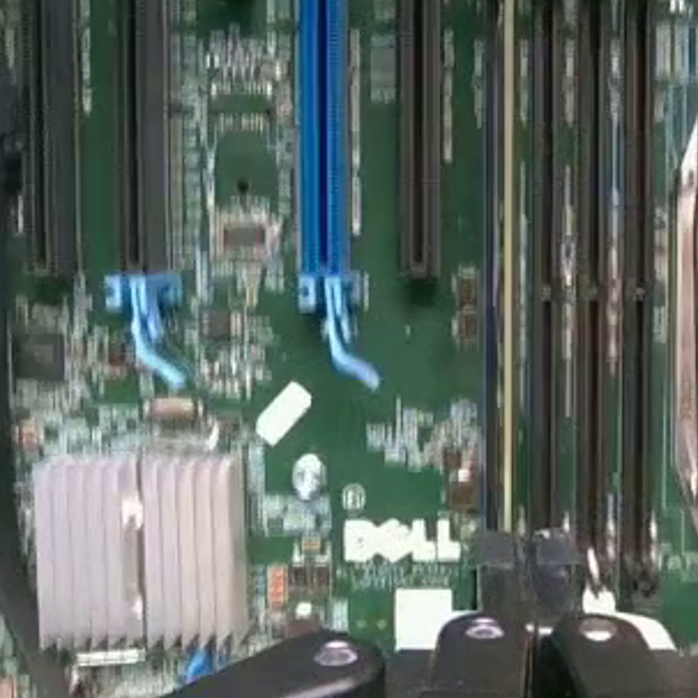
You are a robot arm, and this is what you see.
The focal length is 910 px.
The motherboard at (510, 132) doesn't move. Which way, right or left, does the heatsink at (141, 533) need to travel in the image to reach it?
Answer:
Right
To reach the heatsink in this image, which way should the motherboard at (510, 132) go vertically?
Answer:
Down
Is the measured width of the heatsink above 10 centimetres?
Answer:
No
